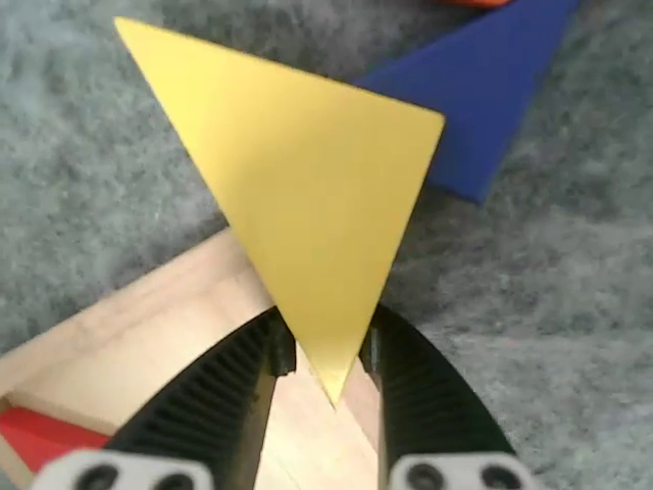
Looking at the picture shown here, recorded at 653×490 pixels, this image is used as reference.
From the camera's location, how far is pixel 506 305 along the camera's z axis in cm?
11.3

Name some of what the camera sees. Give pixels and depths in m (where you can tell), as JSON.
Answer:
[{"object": "tray", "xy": [154, 337], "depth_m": 0.139}, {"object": "yellow triangle", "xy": [296, 195]}]

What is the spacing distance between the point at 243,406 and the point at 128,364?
7.3cm

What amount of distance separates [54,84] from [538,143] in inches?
4.65

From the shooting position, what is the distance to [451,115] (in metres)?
0.096

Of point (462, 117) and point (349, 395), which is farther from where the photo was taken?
point (349, 395)

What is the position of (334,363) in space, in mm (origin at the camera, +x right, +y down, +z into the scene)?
(-1, 29, 111)

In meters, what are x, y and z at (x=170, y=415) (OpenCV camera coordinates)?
(-0.031, 0.031, 0.085)

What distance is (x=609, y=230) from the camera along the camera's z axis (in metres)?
0.104

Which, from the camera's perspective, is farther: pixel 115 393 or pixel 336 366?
pixel 115 393

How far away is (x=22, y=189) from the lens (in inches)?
5.06

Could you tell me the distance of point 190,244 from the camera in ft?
0.415

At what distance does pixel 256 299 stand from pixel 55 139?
68mm

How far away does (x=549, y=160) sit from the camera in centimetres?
10.1

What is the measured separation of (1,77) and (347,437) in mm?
136

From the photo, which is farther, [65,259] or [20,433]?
[20,433]

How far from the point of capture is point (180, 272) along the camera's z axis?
126mm

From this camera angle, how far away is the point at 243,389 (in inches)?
3.68
